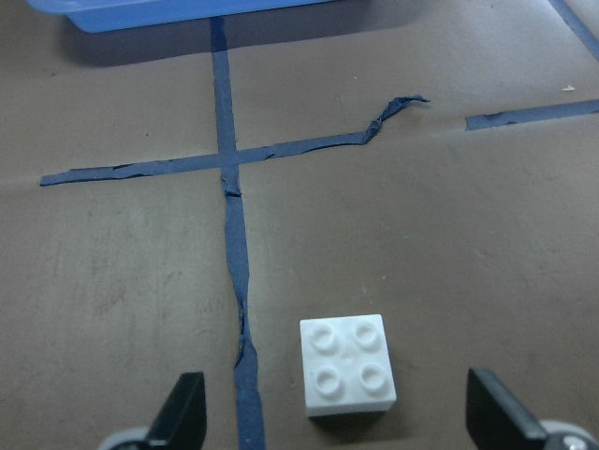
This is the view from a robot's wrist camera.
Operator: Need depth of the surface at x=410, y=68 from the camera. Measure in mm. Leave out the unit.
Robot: 271
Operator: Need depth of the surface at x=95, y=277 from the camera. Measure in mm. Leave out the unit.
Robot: 202
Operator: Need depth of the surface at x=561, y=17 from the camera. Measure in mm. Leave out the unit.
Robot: 294
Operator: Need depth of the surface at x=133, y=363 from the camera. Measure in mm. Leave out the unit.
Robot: 179
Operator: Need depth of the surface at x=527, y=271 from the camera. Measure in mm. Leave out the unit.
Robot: 193
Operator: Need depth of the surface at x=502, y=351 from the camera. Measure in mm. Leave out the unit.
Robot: 174
